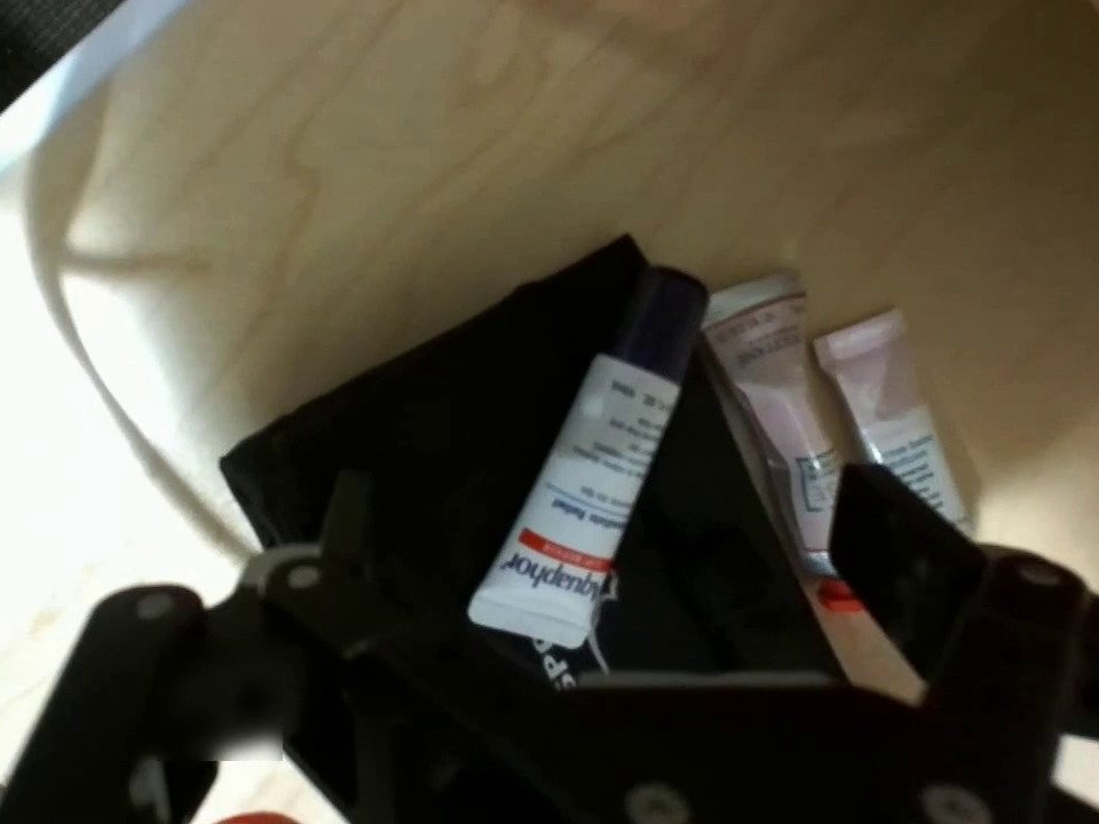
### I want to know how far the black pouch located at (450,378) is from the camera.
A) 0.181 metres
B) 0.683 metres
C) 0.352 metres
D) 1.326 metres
A)

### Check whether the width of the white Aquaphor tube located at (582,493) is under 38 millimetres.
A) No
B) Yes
B)

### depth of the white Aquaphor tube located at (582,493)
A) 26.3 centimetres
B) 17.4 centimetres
B)

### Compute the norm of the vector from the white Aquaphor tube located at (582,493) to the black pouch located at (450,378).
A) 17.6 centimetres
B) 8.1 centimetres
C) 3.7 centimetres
C)

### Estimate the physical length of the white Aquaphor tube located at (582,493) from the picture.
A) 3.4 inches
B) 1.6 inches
A)

